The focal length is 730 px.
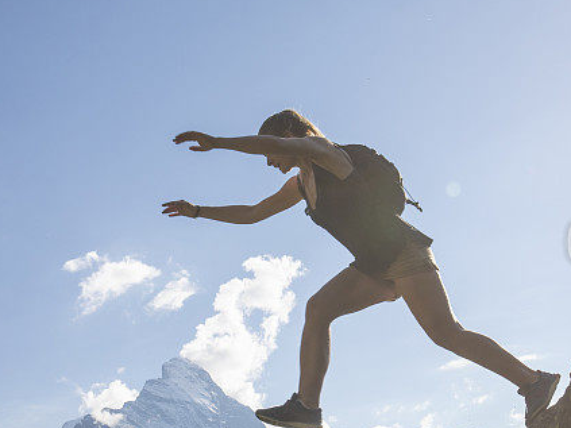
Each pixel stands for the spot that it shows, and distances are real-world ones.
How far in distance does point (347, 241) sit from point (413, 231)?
529mm

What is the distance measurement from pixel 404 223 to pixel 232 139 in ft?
5.06

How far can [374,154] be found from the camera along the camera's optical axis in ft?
19.1

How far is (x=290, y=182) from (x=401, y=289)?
1.45 metres

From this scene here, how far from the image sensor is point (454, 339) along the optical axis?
5.56 m

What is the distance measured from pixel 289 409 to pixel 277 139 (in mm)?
2286

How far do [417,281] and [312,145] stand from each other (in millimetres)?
1349

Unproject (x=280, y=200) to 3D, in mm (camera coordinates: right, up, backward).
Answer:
(-39, 121, -6644)

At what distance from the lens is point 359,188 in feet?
18.5

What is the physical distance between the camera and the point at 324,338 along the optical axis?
6.12 metres

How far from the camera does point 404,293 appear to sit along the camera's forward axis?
5.73 meters

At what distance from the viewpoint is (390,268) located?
5664mm

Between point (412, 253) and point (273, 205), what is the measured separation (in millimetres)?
1569

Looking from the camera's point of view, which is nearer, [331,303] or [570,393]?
[570,393]

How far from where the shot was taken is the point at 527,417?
5401mm

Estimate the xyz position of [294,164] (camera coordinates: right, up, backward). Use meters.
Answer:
(0.08, 0.39, -5.70)

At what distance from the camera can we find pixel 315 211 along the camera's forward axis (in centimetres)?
580

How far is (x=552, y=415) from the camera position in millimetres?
5072

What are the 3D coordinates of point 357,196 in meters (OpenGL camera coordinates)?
(0.56, 0.13, -5.63)
